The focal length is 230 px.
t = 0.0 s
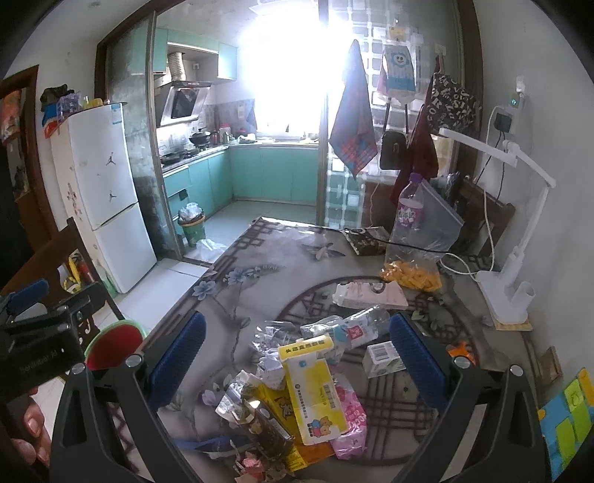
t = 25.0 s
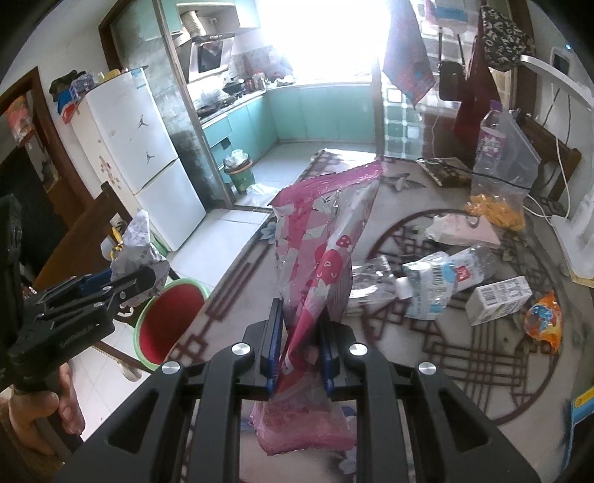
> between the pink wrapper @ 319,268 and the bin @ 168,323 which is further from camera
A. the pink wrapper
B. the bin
B
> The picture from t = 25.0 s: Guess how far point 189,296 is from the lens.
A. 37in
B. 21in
B
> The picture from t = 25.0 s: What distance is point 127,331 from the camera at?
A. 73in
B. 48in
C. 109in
B
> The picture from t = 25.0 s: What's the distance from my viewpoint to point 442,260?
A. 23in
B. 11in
B
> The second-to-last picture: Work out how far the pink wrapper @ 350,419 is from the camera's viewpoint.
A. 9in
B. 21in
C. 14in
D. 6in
A
